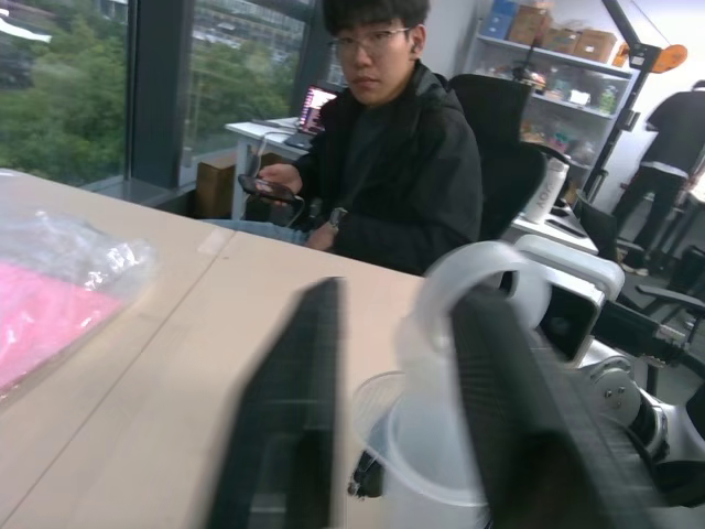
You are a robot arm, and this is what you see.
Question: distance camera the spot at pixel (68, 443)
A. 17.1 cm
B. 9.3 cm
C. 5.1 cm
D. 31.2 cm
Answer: D.

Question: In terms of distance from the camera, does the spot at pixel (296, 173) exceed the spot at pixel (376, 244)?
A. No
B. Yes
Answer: B.

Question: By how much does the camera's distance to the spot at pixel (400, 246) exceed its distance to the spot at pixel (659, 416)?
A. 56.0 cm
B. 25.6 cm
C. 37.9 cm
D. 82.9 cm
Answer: A.

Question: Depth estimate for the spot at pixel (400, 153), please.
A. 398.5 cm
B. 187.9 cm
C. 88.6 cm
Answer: C.

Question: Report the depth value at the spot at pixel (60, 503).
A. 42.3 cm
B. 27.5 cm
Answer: B.

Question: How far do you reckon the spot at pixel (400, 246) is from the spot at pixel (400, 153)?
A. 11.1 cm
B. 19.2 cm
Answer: B.

